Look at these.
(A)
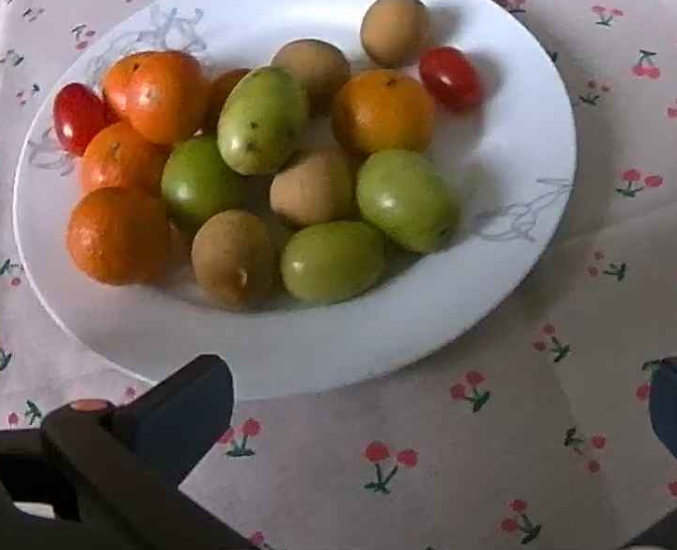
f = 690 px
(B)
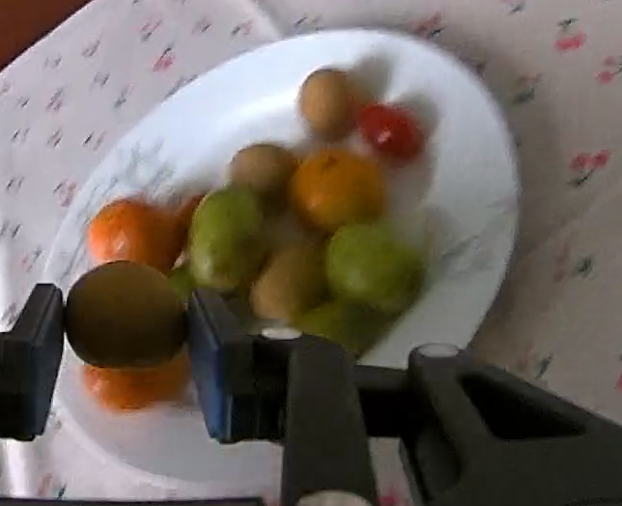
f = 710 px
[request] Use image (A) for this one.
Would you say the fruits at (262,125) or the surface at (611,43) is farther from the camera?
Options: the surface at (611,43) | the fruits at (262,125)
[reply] the surface at (611,43)
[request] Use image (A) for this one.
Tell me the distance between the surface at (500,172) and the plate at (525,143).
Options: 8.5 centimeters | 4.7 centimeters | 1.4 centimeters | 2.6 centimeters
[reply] 1.4 centimeters
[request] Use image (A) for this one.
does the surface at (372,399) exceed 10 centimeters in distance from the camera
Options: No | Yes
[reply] Yes
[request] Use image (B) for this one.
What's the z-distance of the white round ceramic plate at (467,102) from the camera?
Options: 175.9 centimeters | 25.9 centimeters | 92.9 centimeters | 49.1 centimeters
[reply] 25.9 centimeters
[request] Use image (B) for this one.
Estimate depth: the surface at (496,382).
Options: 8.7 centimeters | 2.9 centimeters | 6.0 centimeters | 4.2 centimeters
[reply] 8.7 centimeters
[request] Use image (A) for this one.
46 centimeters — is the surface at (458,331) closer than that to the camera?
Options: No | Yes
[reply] Yes
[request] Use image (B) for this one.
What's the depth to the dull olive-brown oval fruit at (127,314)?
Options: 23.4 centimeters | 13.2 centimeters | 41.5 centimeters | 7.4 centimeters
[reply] 13.2 centimeters
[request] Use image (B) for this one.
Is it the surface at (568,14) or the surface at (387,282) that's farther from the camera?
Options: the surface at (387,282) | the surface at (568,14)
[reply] the surface at (568,14)
